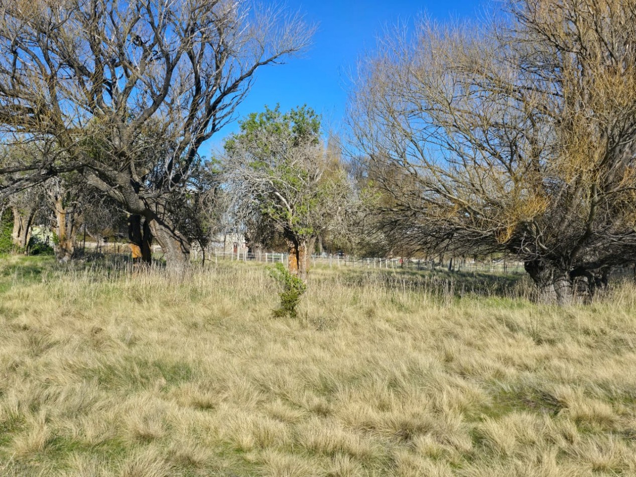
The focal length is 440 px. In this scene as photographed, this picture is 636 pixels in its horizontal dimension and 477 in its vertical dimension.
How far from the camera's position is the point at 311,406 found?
3.86m

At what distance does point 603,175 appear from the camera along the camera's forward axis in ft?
24.6

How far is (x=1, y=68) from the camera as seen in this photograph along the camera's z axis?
27.7ft

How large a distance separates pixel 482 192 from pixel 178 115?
7.32m

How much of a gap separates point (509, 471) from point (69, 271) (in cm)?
1268

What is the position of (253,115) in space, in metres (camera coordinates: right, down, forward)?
(-2.38, -4.50, 16.09)

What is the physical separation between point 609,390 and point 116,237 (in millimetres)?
29313

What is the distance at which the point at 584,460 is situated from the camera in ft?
9.48

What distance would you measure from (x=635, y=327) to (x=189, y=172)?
1118 centimetres

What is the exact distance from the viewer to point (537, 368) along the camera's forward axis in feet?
16.5

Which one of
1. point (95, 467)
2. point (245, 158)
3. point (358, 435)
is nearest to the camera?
point (95, 467)

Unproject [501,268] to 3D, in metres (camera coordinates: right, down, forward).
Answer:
(15.68, 2.60, 37.53)

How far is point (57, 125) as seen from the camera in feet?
27.5

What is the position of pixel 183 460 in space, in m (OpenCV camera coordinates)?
(-0.88, 1.46, 2.88)

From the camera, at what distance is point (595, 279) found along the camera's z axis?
11.0m

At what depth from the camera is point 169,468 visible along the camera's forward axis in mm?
2771

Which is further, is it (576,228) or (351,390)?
(576,228)

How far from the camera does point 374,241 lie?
1161 centimetres

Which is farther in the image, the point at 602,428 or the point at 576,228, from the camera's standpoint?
the point at 576,228

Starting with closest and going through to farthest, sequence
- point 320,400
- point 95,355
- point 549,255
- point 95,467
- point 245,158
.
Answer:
point 95,467
point 320,400
point 95,355
point 549,255
point 245,158

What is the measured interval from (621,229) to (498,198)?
2.39 meters

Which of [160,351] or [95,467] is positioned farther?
[160,351]

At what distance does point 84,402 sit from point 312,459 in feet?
6.81
